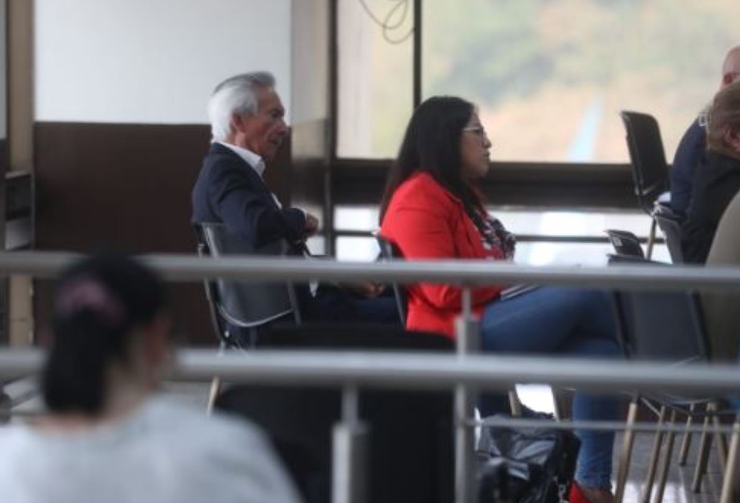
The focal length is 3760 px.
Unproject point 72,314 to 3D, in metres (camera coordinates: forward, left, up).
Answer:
(3.96, 0.31, -0.07)

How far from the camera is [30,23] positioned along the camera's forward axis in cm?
1478

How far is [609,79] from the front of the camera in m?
17.9

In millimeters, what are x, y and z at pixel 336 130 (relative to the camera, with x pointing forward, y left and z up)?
(18068, 163, 584)

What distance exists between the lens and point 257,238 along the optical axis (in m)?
10.4

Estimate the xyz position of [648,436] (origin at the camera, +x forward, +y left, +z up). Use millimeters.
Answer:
(12559, -931, -617)

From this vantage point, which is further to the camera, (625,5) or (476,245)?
(625,5)

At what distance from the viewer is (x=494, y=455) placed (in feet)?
27.8

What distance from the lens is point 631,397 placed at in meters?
9.78

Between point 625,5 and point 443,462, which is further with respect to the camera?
point 625,5

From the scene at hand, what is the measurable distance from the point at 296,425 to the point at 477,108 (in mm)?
4650

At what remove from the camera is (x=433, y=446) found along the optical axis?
6.10m

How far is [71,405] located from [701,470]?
7.47 meters

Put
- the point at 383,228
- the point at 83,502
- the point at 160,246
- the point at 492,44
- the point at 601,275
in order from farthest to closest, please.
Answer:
1. the point at 492,44
2. the point at 160,246
3. the point at 383,228
4. the point at 601,275
5. the point at 83,502

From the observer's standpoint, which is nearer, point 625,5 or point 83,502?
point 83,502

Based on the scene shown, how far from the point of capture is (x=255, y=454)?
13.4ft

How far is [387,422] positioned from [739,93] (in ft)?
16.2

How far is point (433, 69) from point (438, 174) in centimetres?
798

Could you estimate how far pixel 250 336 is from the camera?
1040 centimetres

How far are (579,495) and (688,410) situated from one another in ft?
1.81

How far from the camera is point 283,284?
10.2 metres

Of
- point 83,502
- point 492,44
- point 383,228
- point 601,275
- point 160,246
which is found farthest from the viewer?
point 492,44

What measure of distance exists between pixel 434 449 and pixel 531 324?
143 inches
